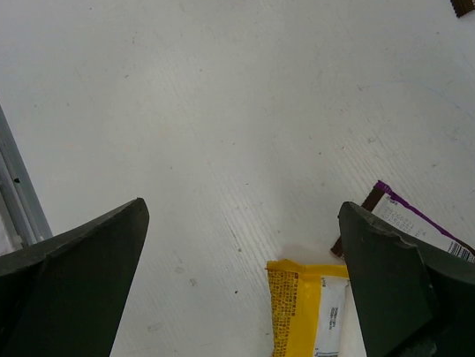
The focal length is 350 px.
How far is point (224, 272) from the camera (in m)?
0.276
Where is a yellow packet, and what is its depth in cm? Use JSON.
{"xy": [306, 292], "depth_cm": 23.6}
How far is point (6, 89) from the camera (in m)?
0.344
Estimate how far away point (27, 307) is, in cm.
7.4
